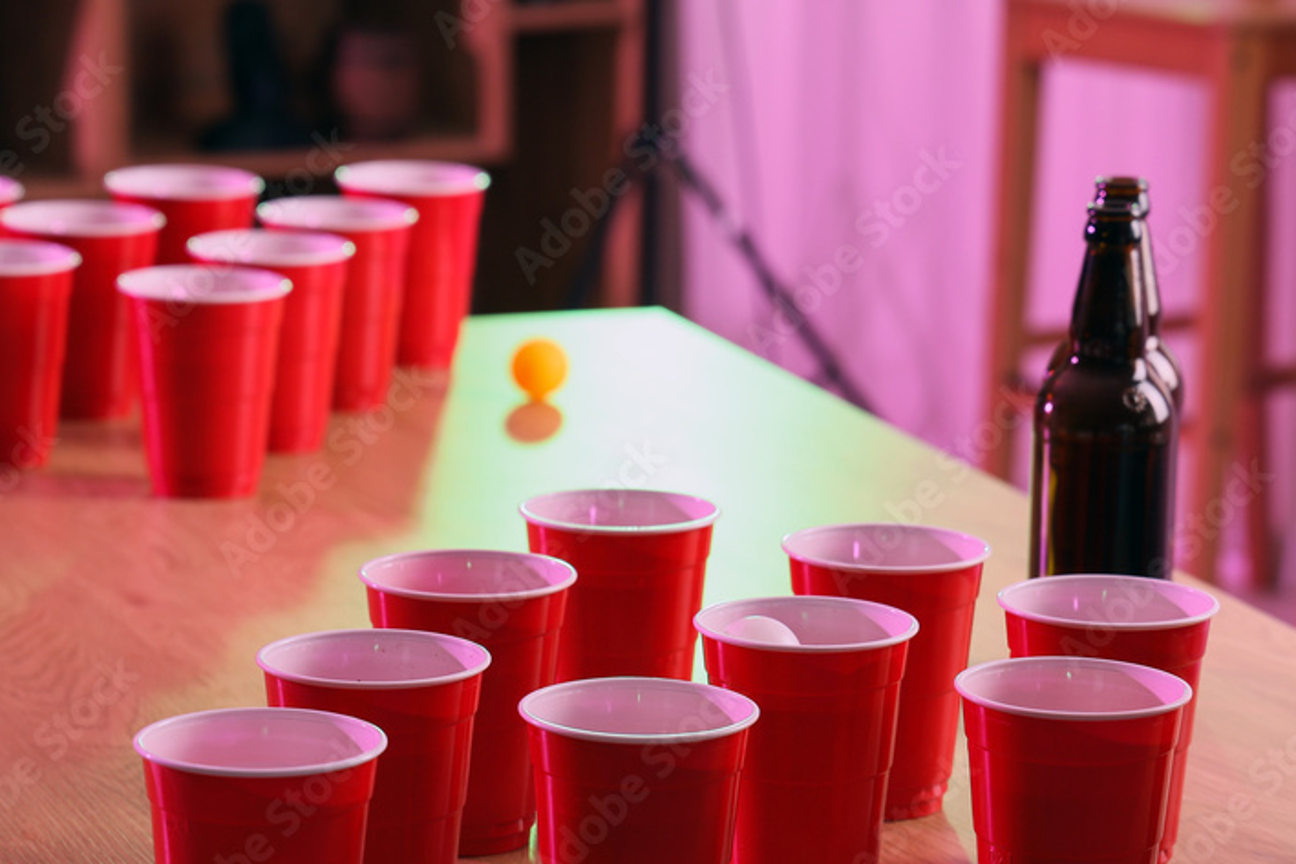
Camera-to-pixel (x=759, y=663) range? 1.36 m
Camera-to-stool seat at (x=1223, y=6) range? 3.45 m
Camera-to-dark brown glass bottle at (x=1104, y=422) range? 1.57 m
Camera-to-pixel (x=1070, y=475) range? 1.58 m
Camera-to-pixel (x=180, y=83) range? 4.29 m
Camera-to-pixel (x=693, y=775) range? 1.27 m
